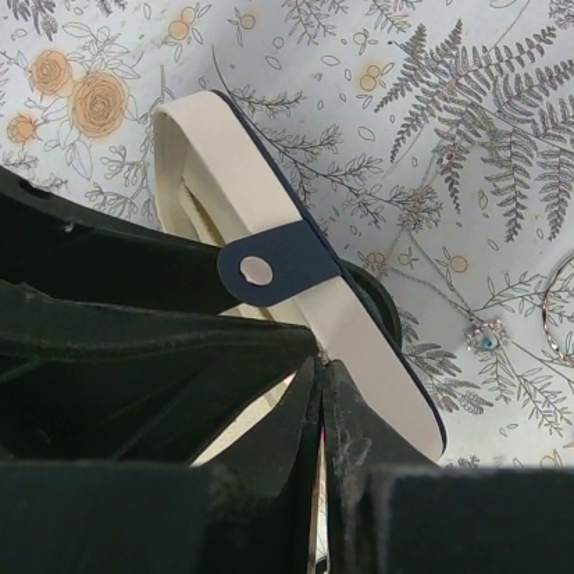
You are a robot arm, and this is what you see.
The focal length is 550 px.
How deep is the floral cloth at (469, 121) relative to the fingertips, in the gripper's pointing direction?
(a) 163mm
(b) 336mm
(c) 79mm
(a)
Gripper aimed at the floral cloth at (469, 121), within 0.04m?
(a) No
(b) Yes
(a)
